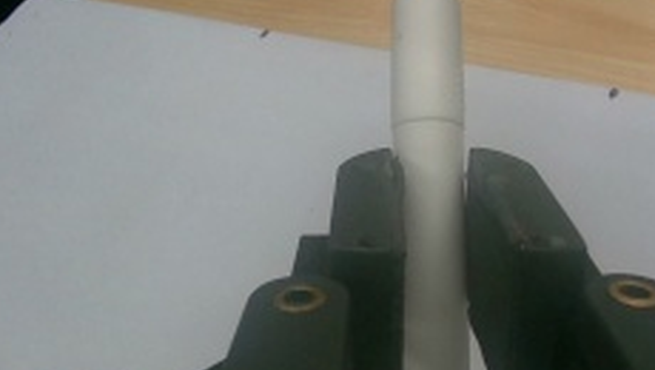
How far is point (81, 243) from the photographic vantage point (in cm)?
31.1

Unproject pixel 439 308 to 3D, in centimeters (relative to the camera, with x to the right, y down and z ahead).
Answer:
(1.7, 1.9, 9.2)

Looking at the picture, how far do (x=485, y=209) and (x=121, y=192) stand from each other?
269 millimetres

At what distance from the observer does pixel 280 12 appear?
1.365 ft

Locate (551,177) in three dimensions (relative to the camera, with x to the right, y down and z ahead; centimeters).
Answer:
(9.7, -0.3, 26.1)

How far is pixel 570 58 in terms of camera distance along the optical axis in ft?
1.073

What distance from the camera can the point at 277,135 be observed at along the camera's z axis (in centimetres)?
32.1

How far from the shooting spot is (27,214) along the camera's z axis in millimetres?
333

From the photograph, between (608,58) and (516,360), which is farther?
(608,58)

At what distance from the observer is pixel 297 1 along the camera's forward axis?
16.54 inches

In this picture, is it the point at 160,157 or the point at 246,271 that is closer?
the point at 246,271

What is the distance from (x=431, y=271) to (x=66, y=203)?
0.914ft

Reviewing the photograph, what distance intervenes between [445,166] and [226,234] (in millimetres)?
204

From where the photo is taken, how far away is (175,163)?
1.076 ft

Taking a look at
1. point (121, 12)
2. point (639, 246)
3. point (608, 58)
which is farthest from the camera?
point (121, 12)

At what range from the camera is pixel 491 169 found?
0.098 m

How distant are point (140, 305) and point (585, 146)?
0.688ft

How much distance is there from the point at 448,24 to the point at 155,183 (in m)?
0.243

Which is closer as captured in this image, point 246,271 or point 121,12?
point 246,271

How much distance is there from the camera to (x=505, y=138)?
0.282 m

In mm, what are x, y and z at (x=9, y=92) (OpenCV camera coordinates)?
(-195, -57, 403)

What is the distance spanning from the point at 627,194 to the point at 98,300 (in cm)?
23.7

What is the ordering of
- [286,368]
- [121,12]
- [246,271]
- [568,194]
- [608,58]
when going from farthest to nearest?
[121,12]
[608,58]
[246,271]
[568,194]
[286,368]
